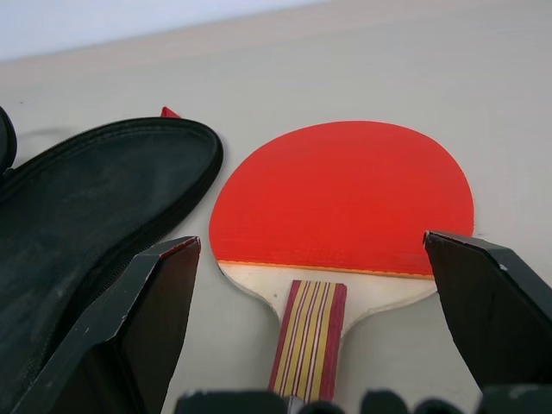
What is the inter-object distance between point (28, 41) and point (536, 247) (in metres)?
0.807

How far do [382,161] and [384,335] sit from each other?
0.109 m

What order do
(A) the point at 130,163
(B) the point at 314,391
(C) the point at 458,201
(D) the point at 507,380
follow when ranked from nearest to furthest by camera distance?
1. (D) the point at 507,380
2. (B) the point at 314,391
3. (C) the point at 458,201
4. (A) the point at 130,163

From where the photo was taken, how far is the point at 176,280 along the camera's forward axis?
82 mm

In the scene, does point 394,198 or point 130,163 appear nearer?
point 394,198

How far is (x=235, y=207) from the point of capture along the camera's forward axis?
20.6cm

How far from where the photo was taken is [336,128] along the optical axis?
243 mm

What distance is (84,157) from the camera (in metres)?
0.295

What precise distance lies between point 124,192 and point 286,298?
0.156 meters

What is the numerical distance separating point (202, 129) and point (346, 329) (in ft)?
0.645

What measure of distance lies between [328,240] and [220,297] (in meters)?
0.063

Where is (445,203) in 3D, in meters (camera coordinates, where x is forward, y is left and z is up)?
(0.178, -0.092, 0.001)

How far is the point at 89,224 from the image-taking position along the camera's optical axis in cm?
23.0

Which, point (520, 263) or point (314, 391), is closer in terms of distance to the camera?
point (520, 263)

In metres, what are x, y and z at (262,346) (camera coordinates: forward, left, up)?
(0.150, 0.004, -0.062)

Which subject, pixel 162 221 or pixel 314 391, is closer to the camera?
pixel 314 391

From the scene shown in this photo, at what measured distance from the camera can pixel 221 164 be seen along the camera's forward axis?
0.818ft

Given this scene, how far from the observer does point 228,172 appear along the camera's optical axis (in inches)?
9.83

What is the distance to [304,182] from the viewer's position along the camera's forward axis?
0.209m

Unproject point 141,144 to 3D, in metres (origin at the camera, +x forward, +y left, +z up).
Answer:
(0.290, 0.111, 0.053)

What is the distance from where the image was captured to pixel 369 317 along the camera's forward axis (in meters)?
0.150

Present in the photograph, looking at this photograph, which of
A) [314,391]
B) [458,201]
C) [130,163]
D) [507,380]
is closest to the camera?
[507,380]

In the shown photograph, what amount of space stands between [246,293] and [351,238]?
0.060 metres
